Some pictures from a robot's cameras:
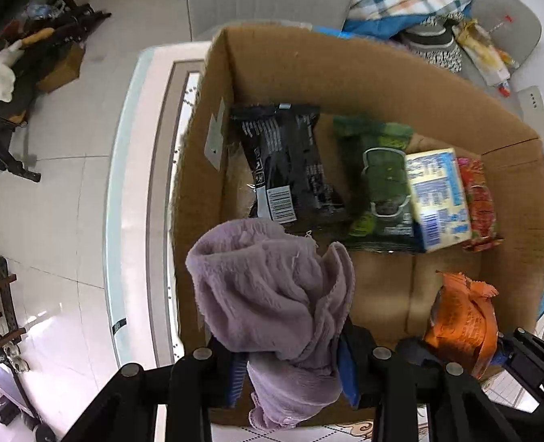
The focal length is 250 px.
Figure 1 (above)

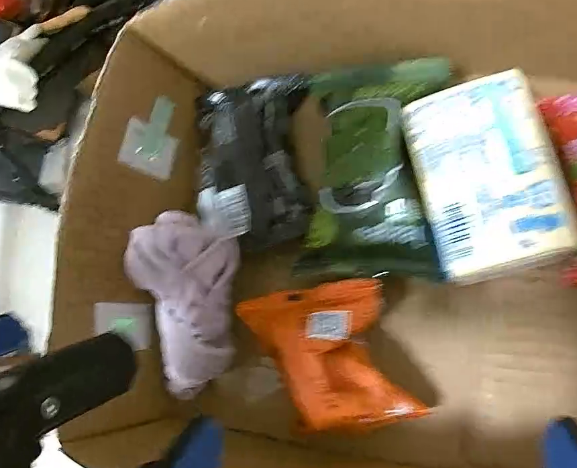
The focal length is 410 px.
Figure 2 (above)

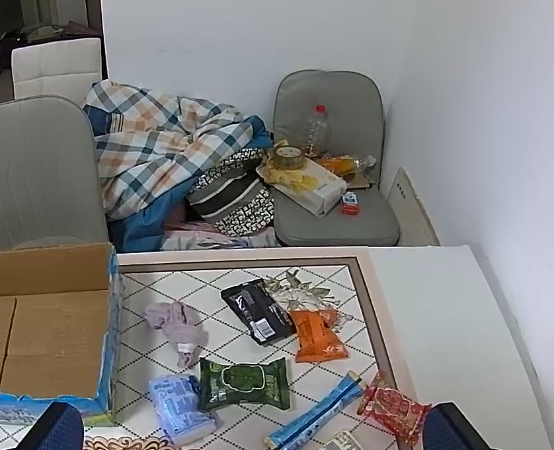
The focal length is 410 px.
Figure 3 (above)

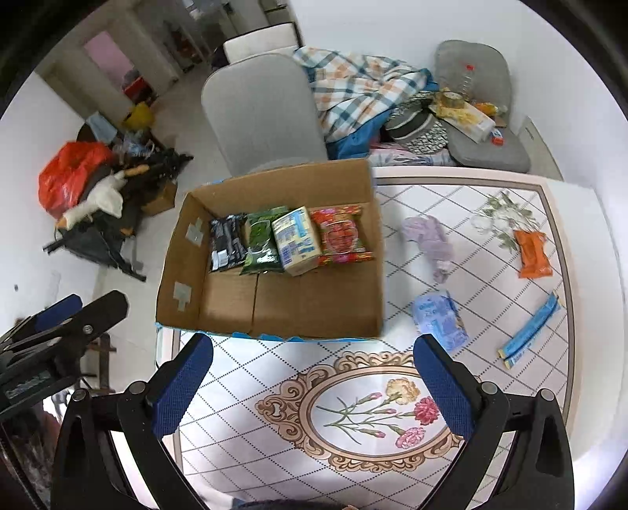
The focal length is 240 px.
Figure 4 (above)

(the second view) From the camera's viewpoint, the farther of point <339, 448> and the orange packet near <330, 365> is point <339, 448>.
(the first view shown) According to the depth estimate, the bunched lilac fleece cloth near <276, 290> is 79 mm from the camera.
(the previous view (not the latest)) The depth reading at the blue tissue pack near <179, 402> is 493 mm.
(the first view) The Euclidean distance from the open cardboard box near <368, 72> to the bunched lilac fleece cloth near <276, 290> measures 172 mm.
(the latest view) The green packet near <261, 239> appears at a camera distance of 390 mm.
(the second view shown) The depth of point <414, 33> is 205 mm.
